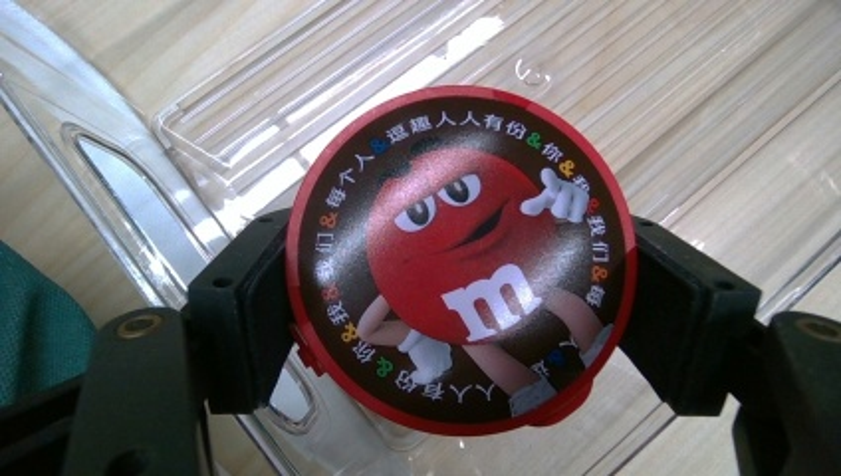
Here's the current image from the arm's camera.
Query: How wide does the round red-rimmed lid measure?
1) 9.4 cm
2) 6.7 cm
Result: 2
